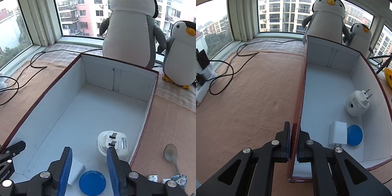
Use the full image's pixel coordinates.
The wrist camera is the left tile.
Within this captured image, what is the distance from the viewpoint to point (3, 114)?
324 millimetres

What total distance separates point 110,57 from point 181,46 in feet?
0.748

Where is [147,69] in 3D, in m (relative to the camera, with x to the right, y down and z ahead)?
(0.105, -0.063, 0.259)

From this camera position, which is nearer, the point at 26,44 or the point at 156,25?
the point at 156,25

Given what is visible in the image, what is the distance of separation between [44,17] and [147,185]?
668 millimetres

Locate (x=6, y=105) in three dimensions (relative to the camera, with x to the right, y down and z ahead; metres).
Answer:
(-0.300, 0.013, 0.350)

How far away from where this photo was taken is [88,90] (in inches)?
14.19

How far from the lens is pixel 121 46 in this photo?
0.366 metres

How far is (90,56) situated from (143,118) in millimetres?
194

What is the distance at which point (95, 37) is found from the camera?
55.4cm

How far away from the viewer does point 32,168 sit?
0.723ft

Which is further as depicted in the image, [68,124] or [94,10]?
[94,10]

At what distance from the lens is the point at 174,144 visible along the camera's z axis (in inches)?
9.75

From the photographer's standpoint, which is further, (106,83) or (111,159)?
(106,83)

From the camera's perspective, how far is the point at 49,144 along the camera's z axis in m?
0.258

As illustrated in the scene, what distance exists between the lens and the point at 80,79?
0.343m

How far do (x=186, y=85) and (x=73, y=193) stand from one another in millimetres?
440
